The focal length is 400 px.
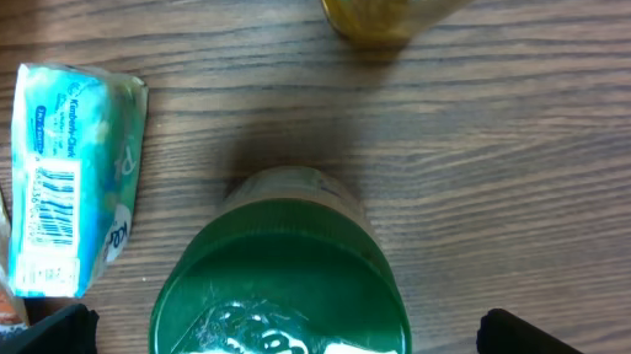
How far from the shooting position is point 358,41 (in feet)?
0.538

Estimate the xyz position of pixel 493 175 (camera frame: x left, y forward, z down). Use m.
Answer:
(-0.077, 0.176, -0.001)

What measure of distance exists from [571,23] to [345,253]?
5.68 inches

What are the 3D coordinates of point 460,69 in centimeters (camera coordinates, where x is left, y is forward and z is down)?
(-6.0, 16.7, -4.4)

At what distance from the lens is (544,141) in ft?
0.569

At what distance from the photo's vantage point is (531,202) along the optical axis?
0.586ft

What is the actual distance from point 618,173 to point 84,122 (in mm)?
211

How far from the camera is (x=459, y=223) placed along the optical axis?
180 mm

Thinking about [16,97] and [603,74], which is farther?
[603,74]

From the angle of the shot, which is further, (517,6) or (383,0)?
(517,6)

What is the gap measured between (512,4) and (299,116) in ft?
0.316

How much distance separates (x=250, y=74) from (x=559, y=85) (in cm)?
12.8

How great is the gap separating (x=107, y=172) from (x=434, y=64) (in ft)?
0.434

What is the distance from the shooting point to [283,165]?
0.173 meters

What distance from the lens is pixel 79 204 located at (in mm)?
124

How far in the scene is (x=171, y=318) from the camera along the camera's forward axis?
94mm

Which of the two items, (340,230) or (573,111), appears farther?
(573,111)

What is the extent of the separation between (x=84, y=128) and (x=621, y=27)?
0.205 meters

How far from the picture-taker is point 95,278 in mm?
137

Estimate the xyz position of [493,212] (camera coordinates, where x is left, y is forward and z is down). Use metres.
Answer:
(-0.079, 0.179, 0.016)

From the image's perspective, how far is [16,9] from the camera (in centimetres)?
15.8
